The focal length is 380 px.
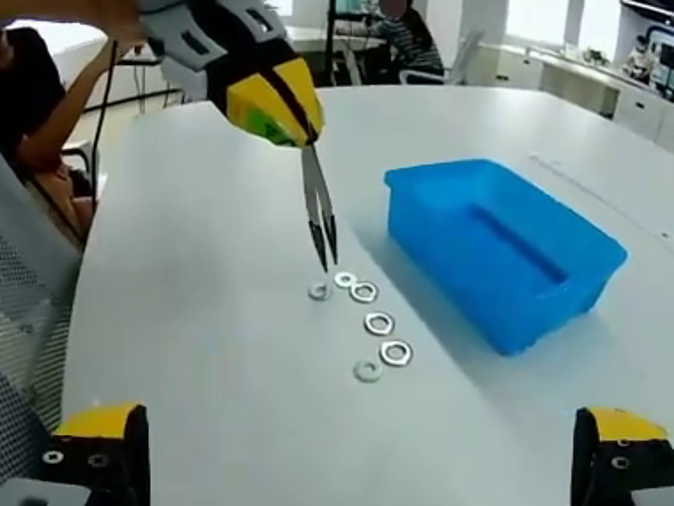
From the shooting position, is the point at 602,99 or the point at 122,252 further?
the point at 602,99

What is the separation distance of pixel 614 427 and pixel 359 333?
0.545 ft

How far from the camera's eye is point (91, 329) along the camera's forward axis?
213 millimetres

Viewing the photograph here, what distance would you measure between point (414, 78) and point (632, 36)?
5.546 m

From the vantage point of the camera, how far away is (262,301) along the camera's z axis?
244mm

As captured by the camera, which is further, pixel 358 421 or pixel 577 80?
pixel 577 80

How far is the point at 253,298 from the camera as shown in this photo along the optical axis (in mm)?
247

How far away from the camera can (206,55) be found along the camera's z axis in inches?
6.77

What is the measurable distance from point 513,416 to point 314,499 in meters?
0.113

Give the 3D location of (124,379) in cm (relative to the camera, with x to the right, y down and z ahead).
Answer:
(-12.6, 7.4, 18.6)

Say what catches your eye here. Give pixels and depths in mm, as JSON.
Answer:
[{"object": "tweezers", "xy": [319, 206], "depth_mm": 211}]

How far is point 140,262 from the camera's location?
0.893 feet

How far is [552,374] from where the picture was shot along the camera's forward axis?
0.193m

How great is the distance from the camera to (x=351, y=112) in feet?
2.006

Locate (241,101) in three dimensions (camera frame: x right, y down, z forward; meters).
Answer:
(-0.048, -0.074, 0.171)

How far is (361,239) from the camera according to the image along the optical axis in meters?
0.305

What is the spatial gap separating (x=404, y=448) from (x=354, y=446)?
0.079ft
